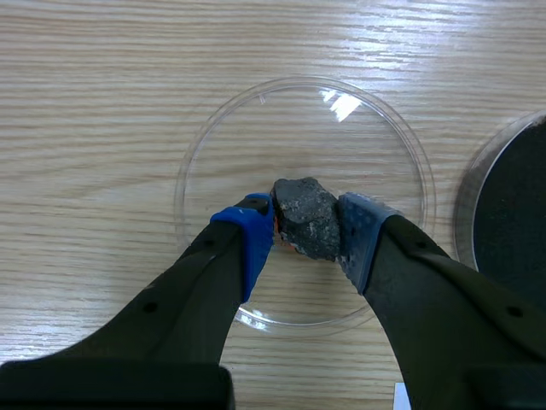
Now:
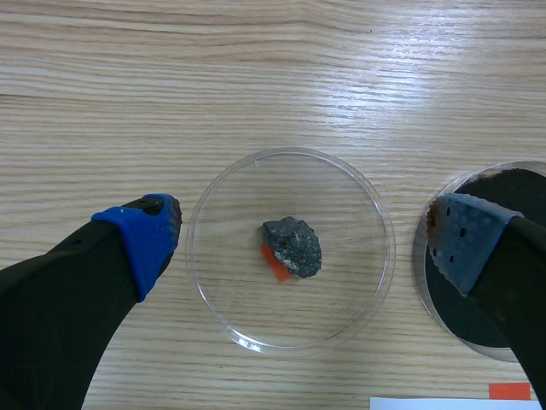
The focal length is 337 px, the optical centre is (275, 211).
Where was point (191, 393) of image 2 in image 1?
hidden
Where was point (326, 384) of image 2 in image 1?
[344, 368]
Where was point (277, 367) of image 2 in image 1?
[287, 349]
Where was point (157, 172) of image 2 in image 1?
[137, 114]
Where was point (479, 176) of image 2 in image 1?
[544, 118]
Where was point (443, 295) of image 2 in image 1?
[489, 267]
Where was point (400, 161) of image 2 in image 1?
[444, 98]
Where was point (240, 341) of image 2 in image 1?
[242, 318]
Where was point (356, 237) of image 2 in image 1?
[385, 196]
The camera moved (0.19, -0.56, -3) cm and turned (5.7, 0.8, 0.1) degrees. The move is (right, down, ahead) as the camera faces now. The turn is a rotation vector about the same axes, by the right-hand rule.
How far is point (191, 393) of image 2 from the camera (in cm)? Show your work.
In image 1: hidden, so can't triangulate
Depth ≈ 15.6 cm
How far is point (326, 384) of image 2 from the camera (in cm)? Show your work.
In image 1: (344, 368)
Lens distortion: small
With the camera's turn undone = (344, 368) rotated by (-5.7, -0.8, -0.1) degrees = (343, 410)
Parallax in y = 410 - 384 = 26 px
Pixels from centre = 410 - 211 = 199 px
Depth = (focal length · move down - pixels from centre · move ahead) / parallax = (337 · (-0.56) - 199 · (-3)) / 26 = (-188.72 - (-597)) / 26 = 408.28 / 26 = 15.7 cm
